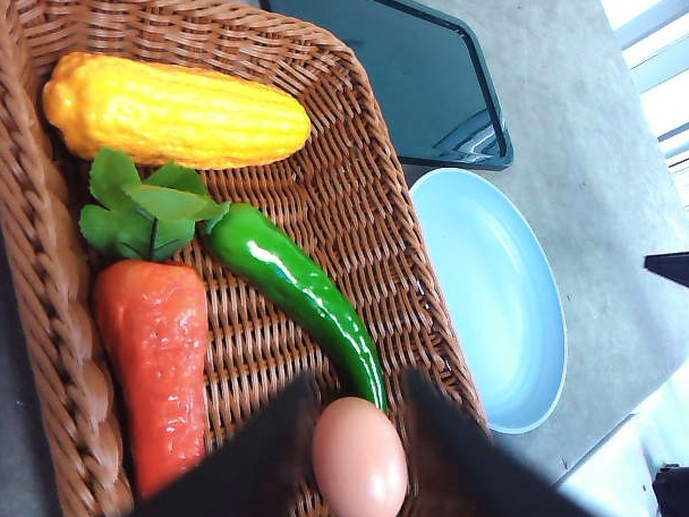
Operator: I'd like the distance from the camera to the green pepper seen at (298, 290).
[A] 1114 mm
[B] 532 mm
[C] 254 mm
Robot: C
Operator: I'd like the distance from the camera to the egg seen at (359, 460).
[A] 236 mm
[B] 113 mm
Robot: A
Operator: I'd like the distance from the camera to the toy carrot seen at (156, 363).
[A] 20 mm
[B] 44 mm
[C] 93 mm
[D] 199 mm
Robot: D
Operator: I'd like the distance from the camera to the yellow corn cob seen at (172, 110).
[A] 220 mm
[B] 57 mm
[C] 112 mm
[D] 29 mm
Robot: A
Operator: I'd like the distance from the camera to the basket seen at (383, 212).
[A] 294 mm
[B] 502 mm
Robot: A
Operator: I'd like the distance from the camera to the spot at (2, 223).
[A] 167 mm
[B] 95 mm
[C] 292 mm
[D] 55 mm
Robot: A
